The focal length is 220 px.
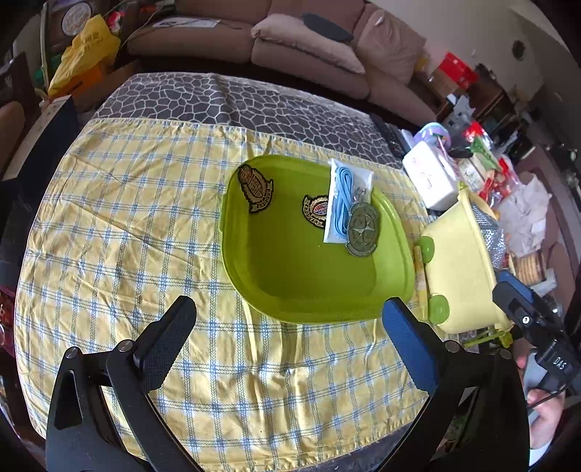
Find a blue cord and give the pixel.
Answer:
[343,203]

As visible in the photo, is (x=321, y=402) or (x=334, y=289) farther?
(x=334, y=289)

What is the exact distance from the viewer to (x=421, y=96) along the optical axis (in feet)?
4.06

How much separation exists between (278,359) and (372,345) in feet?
0.45

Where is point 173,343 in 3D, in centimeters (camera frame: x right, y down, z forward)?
(-4.8, 4.6, 7.7)

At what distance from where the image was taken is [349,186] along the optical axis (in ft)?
1.08

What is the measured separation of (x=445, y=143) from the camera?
58.0 centimetres

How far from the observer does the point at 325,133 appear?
468 mm

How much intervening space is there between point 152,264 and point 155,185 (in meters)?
0.12

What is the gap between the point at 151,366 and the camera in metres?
0.06

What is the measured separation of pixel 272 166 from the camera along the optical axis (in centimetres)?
30.2

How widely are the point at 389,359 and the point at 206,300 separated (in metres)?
0.27

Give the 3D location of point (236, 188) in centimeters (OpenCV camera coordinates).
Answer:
(-6.2, -5.5, 26.0)

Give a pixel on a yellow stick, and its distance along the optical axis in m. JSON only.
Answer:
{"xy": [419, 269], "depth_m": 0.363}

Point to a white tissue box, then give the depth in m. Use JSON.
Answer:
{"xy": [430, 178], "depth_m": 0.456}

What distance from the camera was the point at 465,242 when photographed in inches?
10.90

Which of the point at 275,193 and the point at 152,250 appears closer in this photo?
the point at 152,250

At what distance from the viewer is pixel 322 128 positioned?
1.560ft

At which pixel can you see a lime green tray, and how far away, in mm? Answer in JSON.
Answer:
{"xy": [254, 276], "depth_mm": 261}

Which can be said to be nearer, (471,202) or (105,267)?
(105,267)

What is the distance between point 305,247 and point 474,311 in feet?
0.96

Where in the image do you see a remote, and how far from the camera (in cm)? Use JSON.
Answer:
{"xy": [390, 136], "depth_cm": 56.7}
